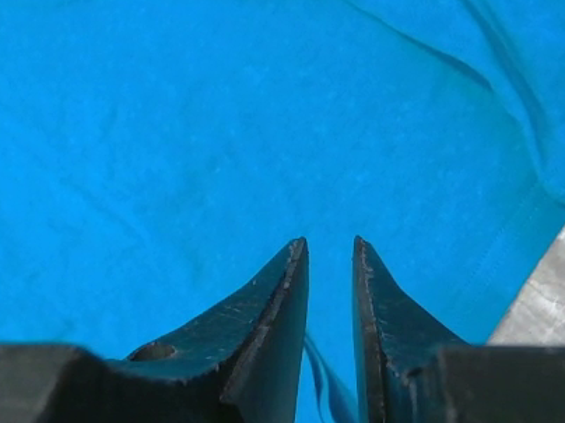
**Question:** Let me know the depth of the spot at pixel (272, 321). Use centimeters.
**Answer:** approximately 9.1 centimeters

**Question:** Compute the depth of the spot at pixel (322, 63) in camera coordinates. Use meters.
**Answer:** approximately 0.251 meters

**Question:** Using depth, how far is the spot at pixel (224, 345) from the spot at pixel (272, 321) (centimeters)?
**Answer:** approximately 1.2 centimeters

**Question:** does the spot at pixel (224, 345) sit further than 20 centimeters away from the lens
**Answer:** no

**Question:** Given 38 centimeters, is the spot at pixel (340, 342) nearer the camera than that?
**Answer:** yes

